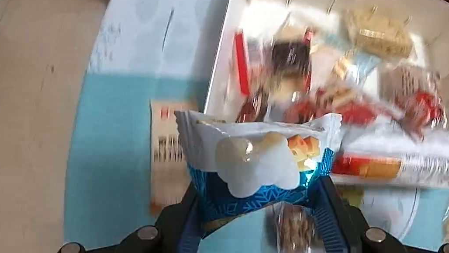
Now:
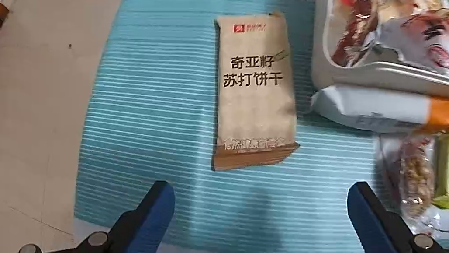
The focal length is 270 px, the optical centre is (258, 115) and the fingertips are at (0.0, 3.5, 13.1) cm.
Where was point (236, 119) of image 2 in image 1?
[161, 186]
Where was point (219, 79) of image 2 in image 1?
[150, 153]
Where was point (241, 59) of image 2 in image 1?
[165, 139]
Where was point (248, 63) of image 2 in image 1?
[170, 143]
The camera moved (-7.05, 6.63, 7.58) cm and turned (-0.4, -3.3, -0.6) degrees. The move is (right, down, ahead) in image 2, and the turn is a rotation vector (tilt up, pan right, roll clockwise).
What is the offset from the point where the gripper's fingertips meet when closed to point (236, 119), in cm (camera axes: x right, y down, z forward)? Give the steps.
In image 1: (161, 186)
Lens distortion: too large to triangulate
Depth ~ 19.6 cm
Right of the camera = (x - centre x) * depth / focal length = (236 - 258) * 19.6 / 270 = -1.6 cm
Down from the camera = (y - centre y) * depth / focal length = (119 - 115) * 19.6 / 270 = 0.3 cm
Offset = (right, down, depth) - fingertips = (-1.6, 0.3, 19.6) - (0.0, 3.5, 13.1) = (-1.6, -3.2, 6.5) cm
Is that point where the fingertips would close? no
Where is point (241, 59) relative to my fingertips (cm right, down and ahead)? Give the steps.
In image 1: (165, 139)
Lens distortion: small
With the camera's turn undone = (165, 139) rotated by (0.4, 3.3, 0.6) degrees = (182, 136)
Shift in y = 136 - 59 = 77 px
Pixels from centre = 136 - 115 = 21 px
Depth = (focal length * move down - pixels from centre * move ahead) / shift = (270 * 6.63 - 21 * 7.58) / 77 = (1790.1 - 159.18) / 77 = 1630.92 / 77 = 21.2 cm
Right of the camera = (x - centre x) * depth / focal length = (241 - 258) * 21.2 / 270 = -1.3 cm
Down from the camera = (y - centre y) * depth / focal length = (59 - 115) * 21.2 / 270 = -4.4 cm
Offset = (right, down, depth) - fingertips = (-1.3, -4.4, 21.2) - (0.0, 3.5, 13.1) = (-1.3, -7.9, 8.1) cm
Is that point where the fingertips would close? no
